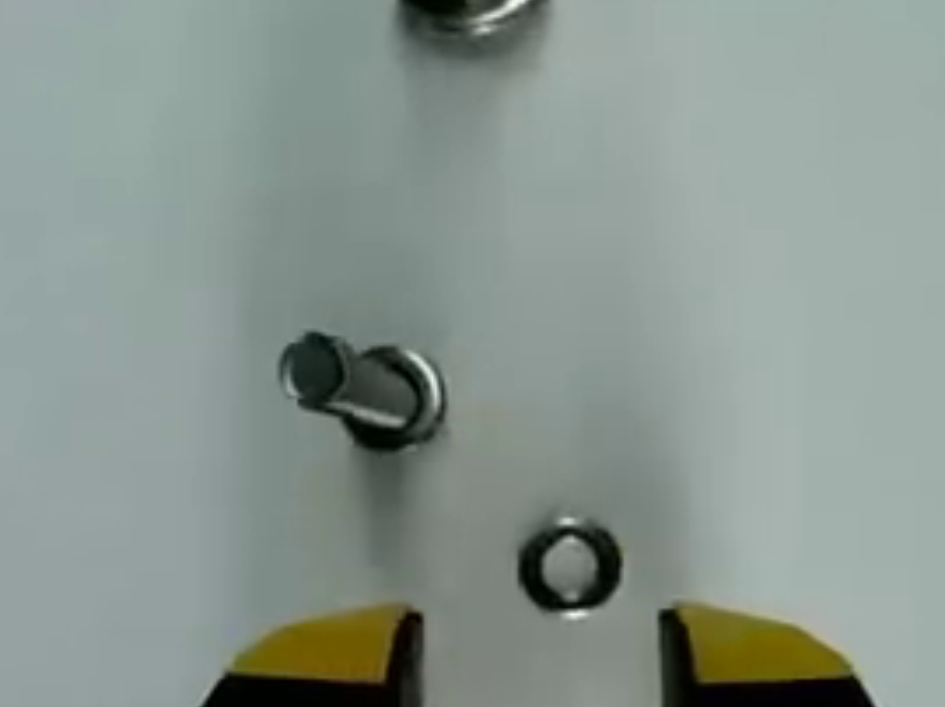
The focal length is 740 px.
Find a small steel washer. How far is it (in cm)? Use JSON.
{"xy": [561, 530], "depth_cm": 13.6}
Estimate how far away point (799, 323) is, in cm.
14.4
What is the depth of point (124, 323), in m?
0.149
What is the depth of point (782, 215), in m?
0.150
